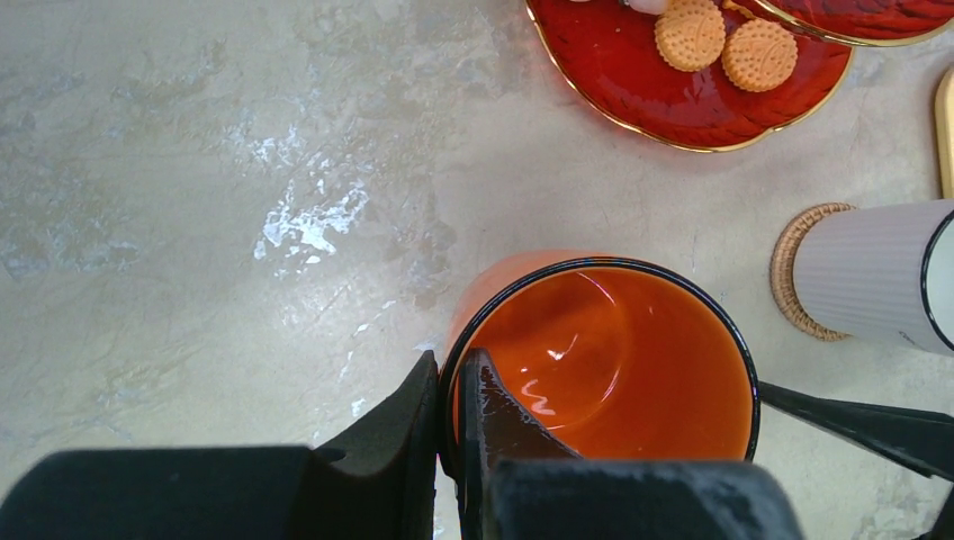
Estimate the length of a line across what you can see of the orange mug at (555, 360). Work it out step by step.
Real size ≈ 8.3 cm
Endpoints: (442, 367), (748, 349)
Size in the image = √((748 − 442)² + (367 − 349)²) = 307 px
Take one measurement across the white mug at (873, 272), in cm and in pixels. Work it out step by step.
Real size ≈ 7.9 cm
Endpoints: (873, 208), (873, 338)
Size in the image = 338 − 208 = 130 px
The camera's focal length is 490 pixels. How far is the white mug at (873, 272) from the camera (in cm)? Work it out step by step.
Distance = focal length × real size / size in the image = 490 × 7.9 / 130 = 29.8 cm
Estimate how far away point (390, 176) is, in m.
0.307
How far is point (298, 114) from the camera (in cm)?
29.8
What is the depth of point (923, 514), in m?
0.374
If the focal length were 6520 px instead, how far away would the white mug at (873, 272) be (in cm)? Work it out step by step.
Distance = focal length × real size / size in the image = 6520 × 7.9 / 130 = 396.2 cm
